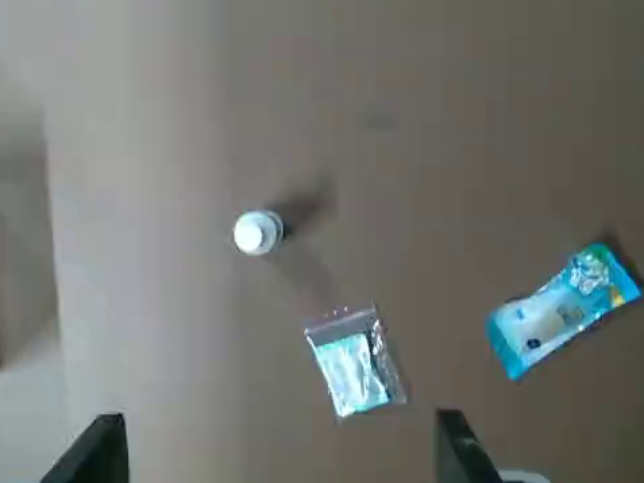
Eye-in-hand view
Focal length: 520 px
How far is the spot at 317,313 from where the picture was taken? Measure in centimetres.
The depth is 62.5 cm.
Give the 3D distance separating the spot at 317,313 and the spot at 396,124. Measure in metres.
About 0.239 m apart.
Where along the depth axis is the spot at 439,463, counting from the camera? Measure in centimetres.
13.3 cm.
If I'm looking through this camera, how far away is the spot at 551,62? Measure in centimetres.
Roughly 58.2 cm from the viewpoint.
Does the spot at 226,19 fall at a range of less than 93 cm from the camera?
Yes.
